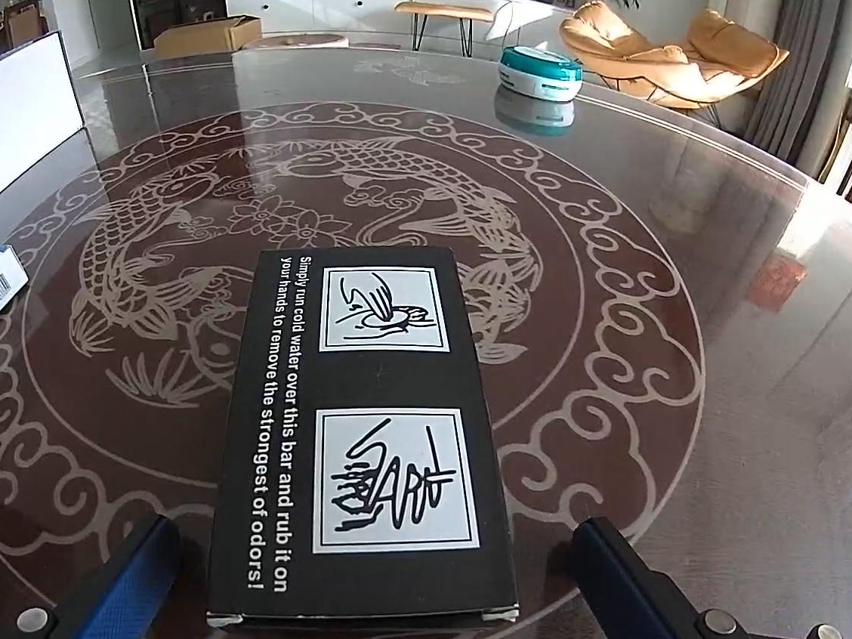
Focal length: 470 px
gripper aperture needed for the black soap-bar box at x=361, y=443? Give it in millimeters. 56 mm
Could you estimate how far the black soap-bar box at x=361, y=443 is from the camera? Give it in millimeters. 94 mm
